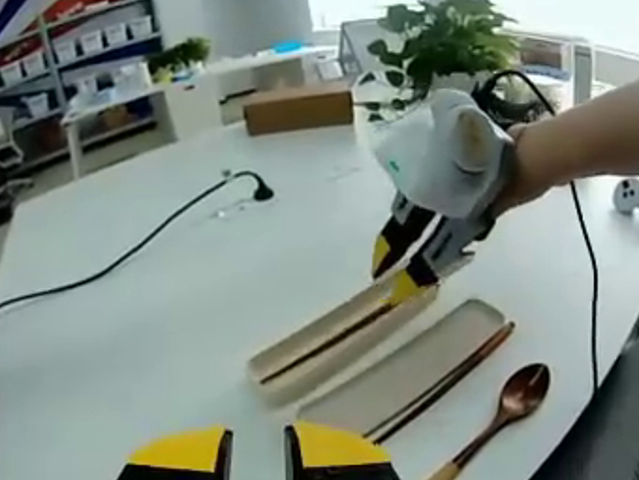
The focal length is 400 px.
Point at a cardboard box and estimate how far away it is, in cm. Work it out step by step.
Pixel: (288, 108)
Edges: (244, 114), (350, 101)
Span in pixels = √((350 - 244)² + (114 - 101)²) = 107 px
Physical span ≈ 29.5 cm
Distance from the camera = focal length × physical span / span in pixels = 400 × 29.5 / 107 = 110.3 cm
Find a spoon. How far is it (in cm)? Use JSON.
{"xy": [525, 388], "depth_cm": 27.7}
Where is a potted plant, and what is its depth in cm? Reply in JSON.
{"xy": [450, 36], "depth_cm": 84.0}
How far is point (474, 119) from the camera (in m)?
0.196
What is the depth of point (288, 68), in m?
3.747
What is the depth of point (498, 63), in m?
0.837
